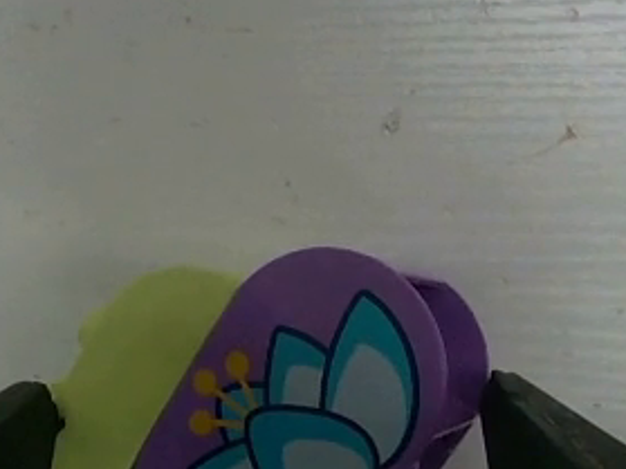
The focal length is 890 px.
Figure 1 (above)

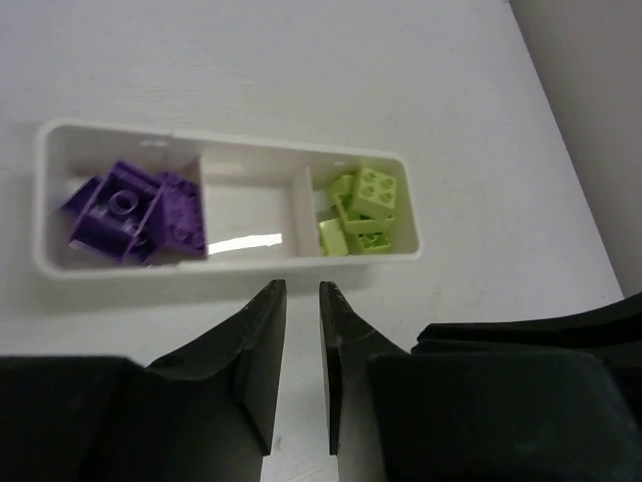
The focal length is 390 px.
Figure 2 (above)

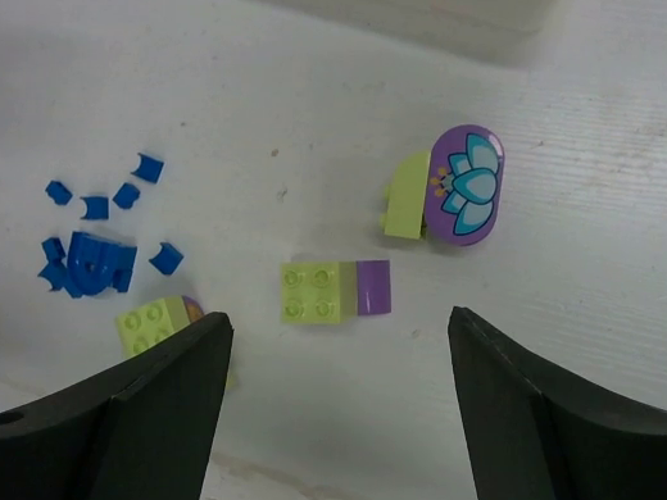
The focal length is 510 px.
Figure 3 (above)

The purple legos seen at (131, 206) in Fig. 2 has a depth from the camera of 235 mm.
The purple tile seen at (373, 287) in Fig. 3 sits 298 mm from the camera.
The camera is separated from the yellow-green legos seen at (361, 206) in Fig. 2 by 325 mm.
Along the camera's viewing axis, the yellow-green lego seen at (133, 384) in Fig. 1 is 148 mm out.
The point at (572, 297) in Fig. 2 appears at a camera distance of 518 mm.
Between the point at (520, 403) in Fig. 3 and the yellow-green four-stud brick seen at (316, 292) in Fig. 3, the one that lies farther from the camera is the yellow-green four-stud brick seen at (316, 292) in Fig. 3.
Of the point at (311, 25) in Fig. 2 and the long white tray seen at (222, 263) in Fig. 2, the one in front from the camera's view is the long white tray seen at (222, 263) in Fig. 2.
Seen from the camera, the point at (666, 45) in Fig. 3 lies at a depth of 264 mm.
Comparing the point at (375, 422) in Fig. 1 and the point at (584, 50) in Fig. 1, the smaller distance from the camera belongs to the point at (375, 422) in Fig. 1.
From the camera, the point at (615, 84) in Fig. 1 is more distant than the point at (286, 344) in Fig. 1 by 28 mm.
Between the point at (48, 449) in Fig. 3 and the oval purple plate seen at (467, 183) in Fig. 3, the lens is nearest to the point at (48, 449) in Fig. 3.
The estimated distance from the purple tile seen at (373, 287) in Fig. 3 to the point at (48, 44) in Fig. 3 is 301 mm.
